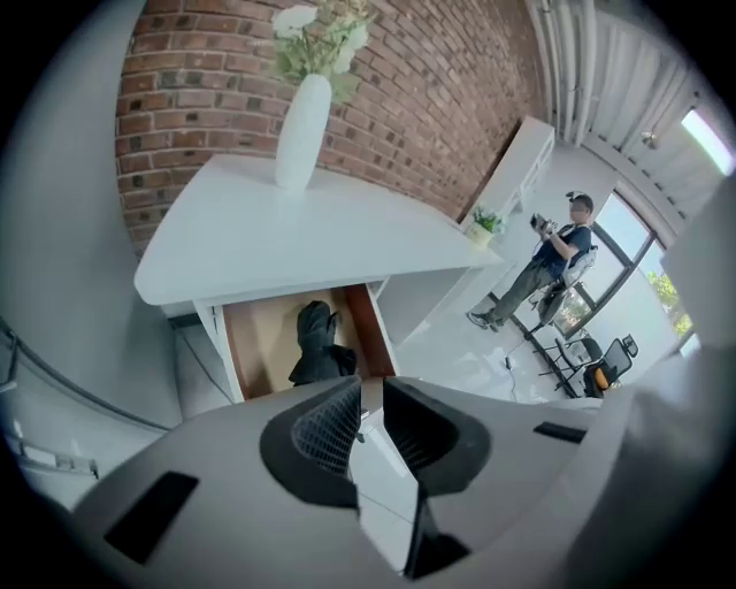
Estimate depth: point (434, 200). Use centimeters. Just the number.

110.8

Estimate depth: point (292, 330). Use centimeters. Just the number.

35.2

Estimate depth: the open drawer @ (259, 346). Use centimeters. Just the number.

30.0

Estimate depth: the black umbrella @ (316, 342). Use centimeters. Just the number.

27.0

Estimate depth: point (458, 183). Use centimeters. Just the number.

111.1

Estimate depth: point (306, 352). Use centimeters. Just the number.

25.5

